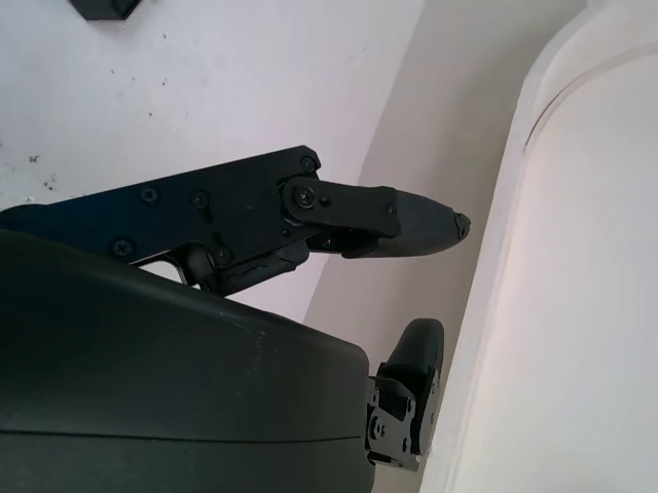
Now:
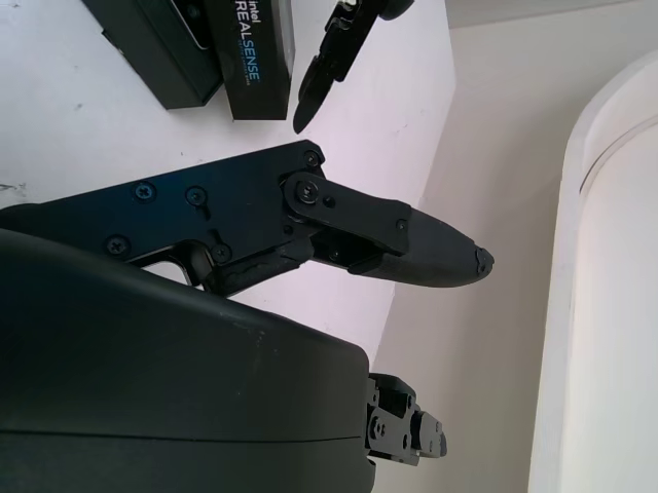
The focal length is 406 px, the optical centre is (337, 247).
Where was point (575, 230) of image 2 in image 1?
[518, 170]
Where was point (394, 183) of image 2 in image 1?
[350, 112]
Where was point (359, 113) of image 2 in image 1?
[313, 35]
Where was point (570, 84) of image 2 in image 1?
[540, 17]
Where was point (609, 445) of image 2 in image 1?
[522, 363]
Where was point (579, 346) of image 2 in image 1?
[510, 279]
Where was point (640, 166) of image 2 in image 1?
[592, 110]
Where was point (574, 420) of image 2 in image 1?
[496, 343]
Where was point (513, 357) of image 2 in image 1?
[451, 287]
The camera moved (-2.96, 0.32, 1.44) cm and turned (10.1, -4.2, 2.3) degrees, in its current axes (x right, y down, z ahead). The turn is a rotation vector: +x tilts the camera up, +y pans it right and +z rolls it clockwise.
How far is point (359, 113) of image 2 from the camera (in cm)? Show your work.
Match in image 1: (313, 35)
Lens distortion: small
Without the rotation = (313, 35) rotated by (-10.1, 4.2, -2.3) degrees = (337, 120)
Disparity in x = 337 - 359 = -22 px
Pixels from centre = 337 - 337 = 0 px
Depth = (focal length · move right - pixels from centre · move ahead) / disparity = (406 · (-2.96) - 0 · 1.44) / (-22) = (-1201.76 - 0) / (-22) = -1201.76 / (-22) = 54.6 cm
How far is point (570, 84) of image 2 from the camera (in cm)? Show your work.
Match in image 1: (540, 17)
Lens distortion: small
Without the rotation = (540, 17) rotated by (-10.1, 4.2, -2.3) degrees = (552, 89)
Disparity in x = 552 - 570 = -18 px
Pixels from centre = 552 - 337 = 215 px
Depth = (focal length · move right - pixels from centre · move ahead) / disparity = (406 · (-2.96) - 215 · 1.44) / (-18) = (-1201.76 - 309.6) / (-18) = -1511.36 / (-18) = 84.0 cm
